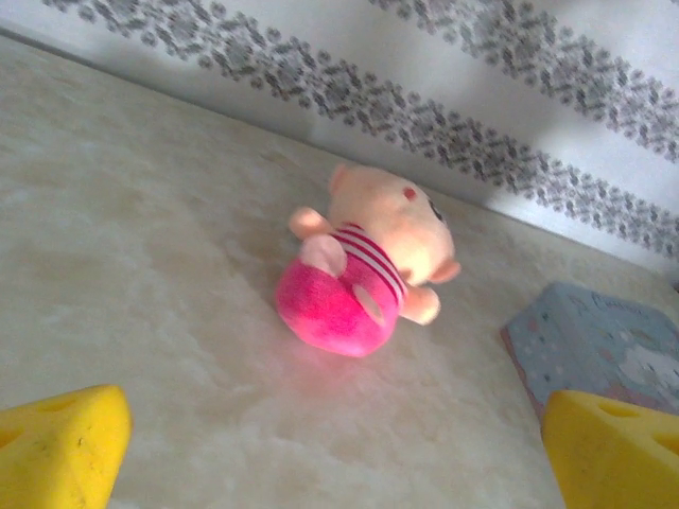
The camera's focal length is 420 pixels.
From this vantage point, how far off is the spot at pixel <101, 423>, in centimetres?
Close to 8.4 centimetres.

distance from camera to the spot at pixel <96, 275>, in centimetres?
Maybe 27.4 centimetres.

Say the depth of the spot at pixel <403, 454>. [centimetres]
Depth: 28.0 centimetres.

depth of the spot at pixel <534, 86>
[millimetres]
Roughly 502 millimetres from the viewpoint.

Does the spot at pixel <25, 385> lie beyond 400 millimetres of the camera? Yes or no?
No.

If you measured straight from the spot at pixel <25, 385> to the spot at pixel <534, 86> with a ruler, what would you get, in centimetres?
It comes to 56.7 centimetres.

